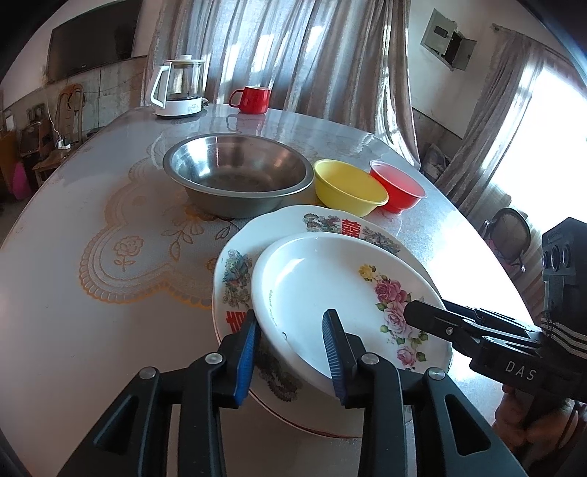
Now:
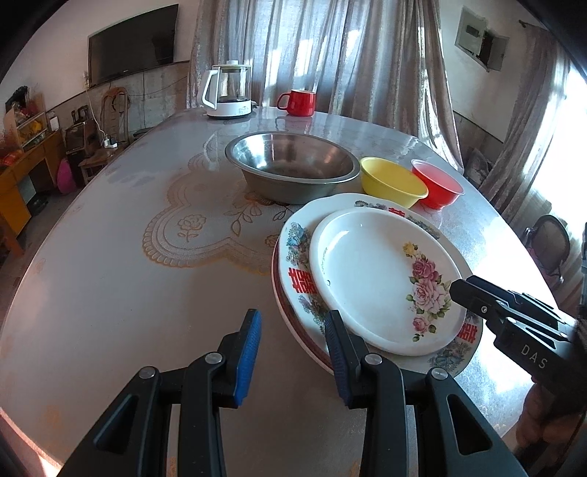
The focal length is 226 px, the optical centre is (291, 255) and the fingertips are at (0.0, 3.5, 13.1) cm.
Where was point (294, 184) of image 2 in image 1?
[236, 199]
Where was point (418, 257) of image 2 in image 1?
[379, 278]
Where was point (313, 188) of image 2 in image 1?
[259, 201]
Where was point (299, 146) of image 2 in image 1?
[246, 149]
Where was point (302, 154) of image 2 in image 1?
[249, 158]
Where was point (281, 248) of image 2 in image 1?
[217, 286]
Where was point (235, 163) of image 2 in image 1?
[172, 176]
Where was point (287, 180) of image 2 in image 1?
[229, 195]
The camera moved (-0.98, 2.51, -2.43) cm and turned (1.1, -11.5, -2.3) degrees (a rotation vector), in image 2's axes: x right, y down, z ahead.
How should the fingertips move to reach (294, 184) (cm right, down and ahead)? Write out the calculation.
In image 1: (236, 199)
Lens distortion: small
With the camera's turn undone = (236, 199) rotated by (-1.1, 11.5, 2.3) degrees = (285, 204)
Shift in y = 204 - 184 = 20 px
Pixels from centre = 204 - 255 = -51 px
Depth = (focal length * move down - pixels from centre * move ahead) / shift = (226 * 2.51 - (-51) * (-2.43)) / 20 = (567.26 - 123.93) / 20 = 443.33 / 20 = 22.2 cm
Right of the camera: about 0.3 cm
Down from the camera: about -7.2 cm
Offset = (right, down, depth) - fingertips = (0.3, -7.2, 22.2) - (0.0, 3.5, 13.1) = (0.3, -10.7, 9.1) cm
If I closed now, would that point be between the fingertips? no
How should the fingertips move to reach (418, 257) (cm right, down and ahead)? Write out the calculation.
In image 1: (379, 278)
Lens distortion: large, but it mostly cancels out here
With the camera's turn undone = (379, 278) rotated by (-1.1, 11.5, 2.3) degrees = (436, 290)
Shift in y = 290 - 257 = 33 px
Pixels from centre = 290 - 255 = 35 px
Depth = (focal length * move down - pixels from centre * move ahead) / shift = (226 * 2.51 - 35 * (-2.43)) / 33 = (567.26 - (-85.05)) / 33 = 652.31 / 33 = 19.8 cm
Right of the camera: about 12.6 cm
Down from the camera: about 0.1 cm
Offset = (right, down, depth) - fingertips = (12.6, 0.1, 19.8) - (0.0, 3.5, 13.1) = (12.6, -3.4, 6.7) cm
If I closed now, would that point be between the fingertips? no
